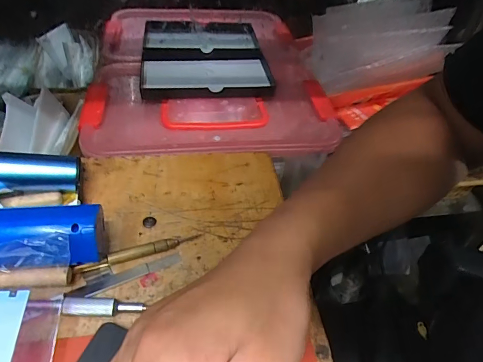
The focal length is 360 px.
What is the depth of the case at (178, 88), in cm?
51.9
